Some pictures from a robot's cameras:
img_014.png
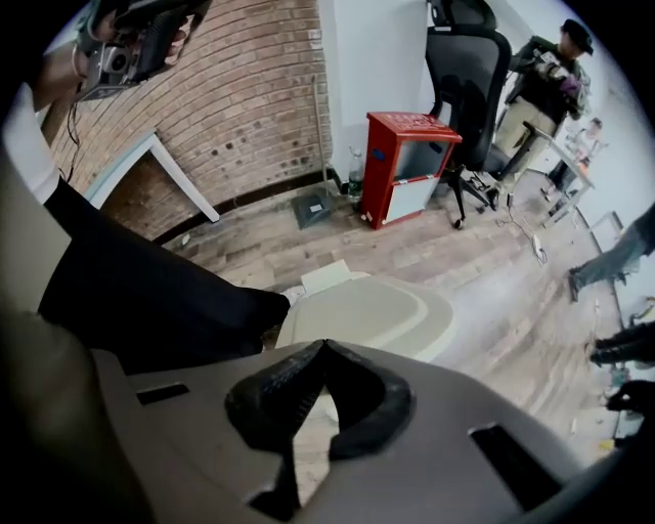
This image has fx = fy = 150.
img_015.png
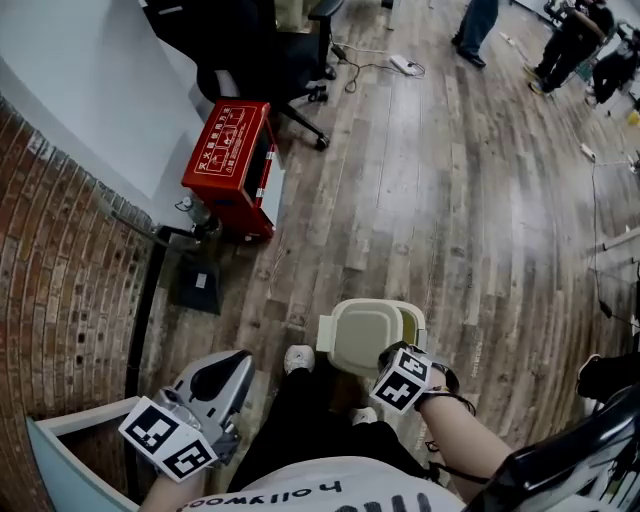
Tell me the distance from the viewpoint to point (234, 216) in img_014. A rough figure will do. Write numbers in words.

one hundred centimetres

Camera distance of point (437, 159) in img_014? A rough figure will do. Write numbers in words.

fifty-three centimetres

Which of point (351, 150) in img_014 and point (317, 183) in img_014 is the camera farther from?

point (317, 183) in img_014

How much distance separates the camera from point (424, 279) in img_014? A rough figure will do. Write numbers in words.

seventy centimetres

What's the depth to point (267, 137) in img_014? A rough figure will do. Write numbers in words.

seventy centimetres

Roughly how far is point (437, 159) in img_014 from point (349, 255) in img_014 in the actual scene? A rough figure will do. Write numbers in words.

sixty-three centimetres

